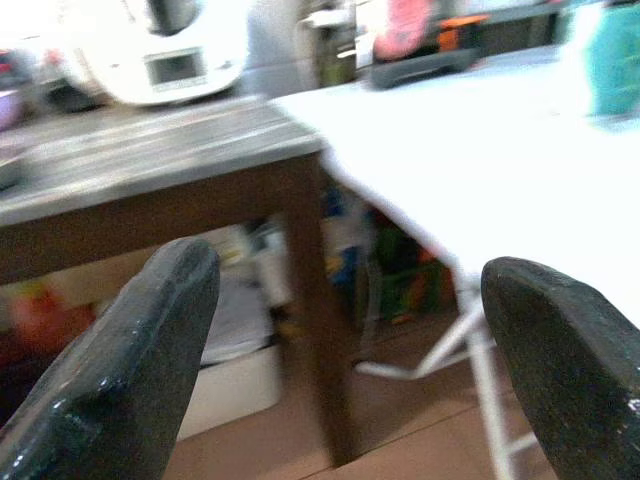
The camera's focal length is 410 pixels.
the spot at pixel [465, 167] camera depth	0.340 metres
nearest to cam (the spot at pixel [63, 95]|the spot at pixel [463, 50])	the spot at pixel [463, 50]
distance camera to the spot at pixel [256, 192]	0.487 metres
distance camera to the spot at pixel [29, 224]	0.413 metres
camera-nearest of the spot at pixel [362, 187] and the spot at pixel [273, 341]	the spot at pixel [362, 187]
